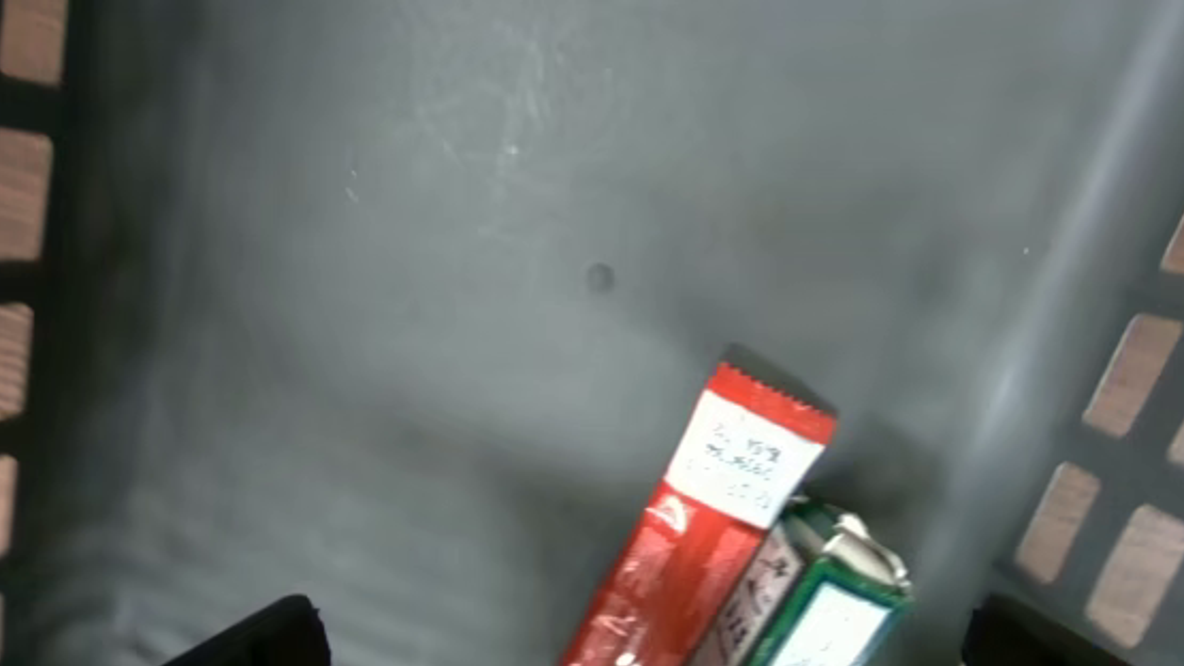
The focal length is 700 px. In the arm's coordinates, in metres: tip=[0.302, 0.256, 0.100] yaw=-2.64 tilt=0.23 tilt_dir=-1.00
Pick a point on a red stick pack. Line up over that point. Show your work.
Red stick pack: at (760, 430)
Going straight down, the gripper lands at: (652, 445)
Gap right in the picture ≈ 0.027 m
Gap up in the picture ≈ 0.005 m
Picture right, in the arm's axes = (cos(yaw), sin(yaw)) = (cos(-2.64), sin(-2.64)) = (-0.877, -0.481)
Picture up, in the arm's axes = (-sin(yaw), cos(yaw)) = (0.481, -0.877)
Move = gap right * picture right + gap up * picture up = 0.027 * (-0.877, -0.481) + 0.005 * (0.481, -0.877) = (-0.021, -0.017) m
New position = tip + move = (0.302, 0.256) + (-0.021, -0.017) = (0.281, 0.239) m
Distance to move = sqrt((-0.021)^2 + (-0.017)^2) = 0.027 m
Lined up before moving (within 0.02 m)? 0.027 >= 0.02, so no
